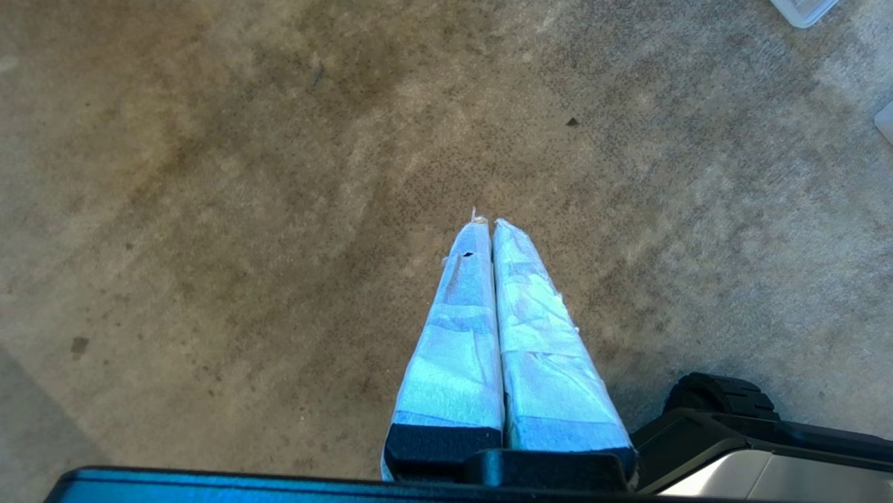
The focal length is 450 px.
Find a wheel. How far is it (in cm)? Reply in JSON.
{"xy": [705, 392], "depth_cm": 51.4}
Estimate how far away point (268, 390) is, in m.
0.577
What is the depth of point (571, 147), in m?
0.567
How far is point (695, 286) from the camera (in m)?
0.581
